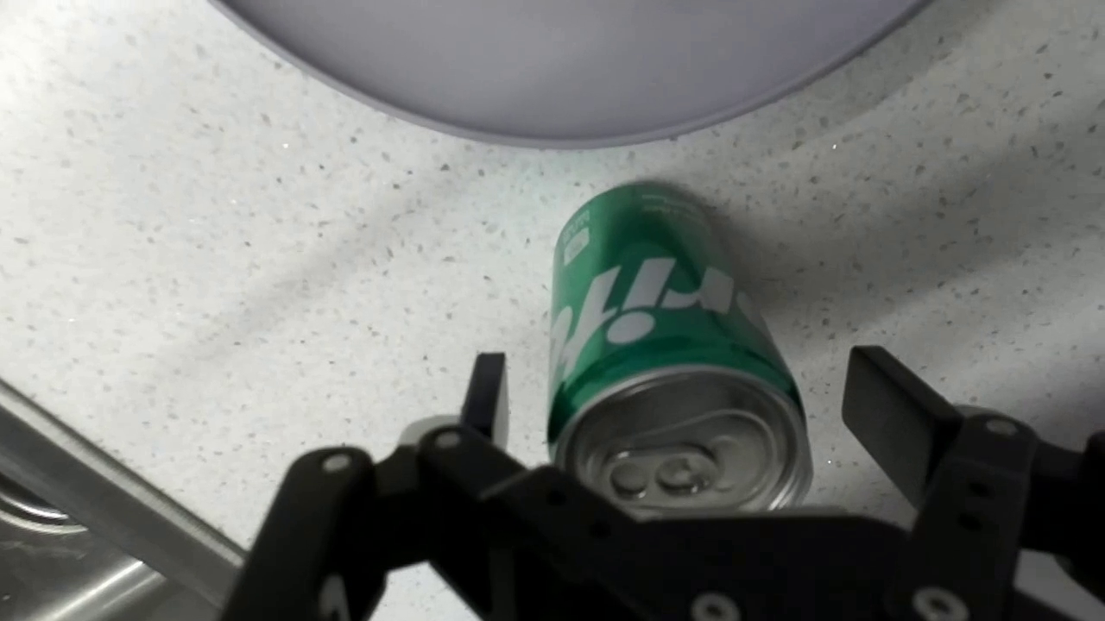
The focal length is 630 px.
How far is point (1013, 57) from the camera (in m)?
0.191
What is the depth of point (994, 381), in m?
0.250
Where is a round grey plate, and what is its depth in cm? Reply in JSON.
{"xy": [515, 72], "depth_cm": 18.7}
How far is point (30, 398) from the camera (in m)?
0.248
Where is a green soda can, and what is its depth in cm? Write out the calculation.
Position in the image: (677, 419)
Edge pixels: (550, 366), (770, 337)
Apparent size = √((770 − 550)² + (366 − 337)²) = 222 px
True size ≈ 5.1 cm
Distance = focal length × true size ÷ apparent size = 630 × 5.1 ÷ 222 = 14.5 cm
